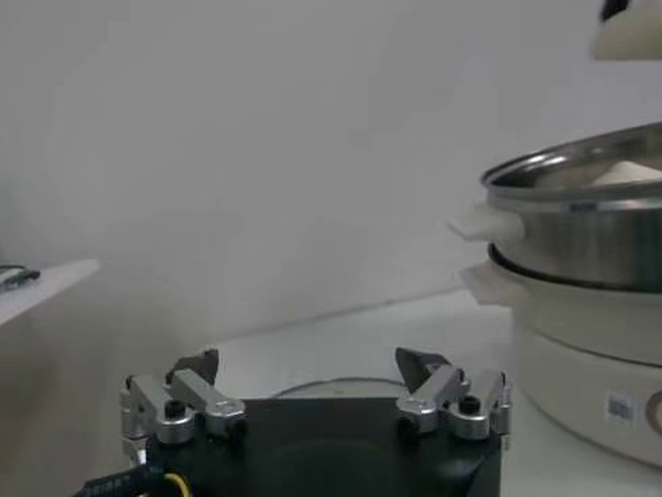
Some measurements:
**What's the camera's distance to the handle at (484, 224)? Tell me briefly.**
Looks like 36.9 centimeters.

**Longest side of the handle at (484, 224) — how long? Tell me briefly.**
Around 6.4 centimeters, longest side.

